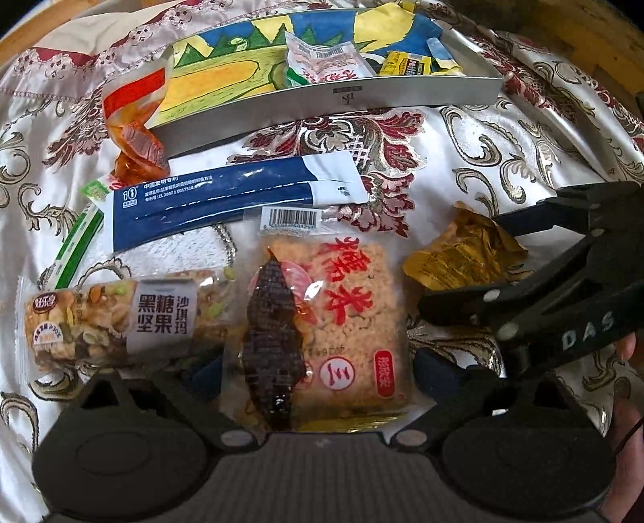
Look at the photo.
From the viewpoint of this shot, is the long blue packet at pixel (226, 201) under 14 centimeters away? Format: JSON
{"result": false}
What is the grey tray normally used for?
Holding small items
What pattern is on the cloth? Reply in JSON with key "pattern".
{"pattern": "ornate floral scrolls"}
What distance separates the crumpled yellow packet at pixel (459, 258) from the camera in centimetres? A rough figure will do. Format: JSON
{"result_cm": 17}
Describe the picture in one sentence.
Several packaged snacks lie on an ornate patterned cloth in front of a black gripper, with an open box holding more packets behind them.
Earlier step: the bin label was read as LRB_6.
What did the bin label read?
LRB_6
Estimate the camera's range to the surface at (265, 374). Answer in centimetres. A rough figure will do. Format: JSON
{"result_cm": 13}
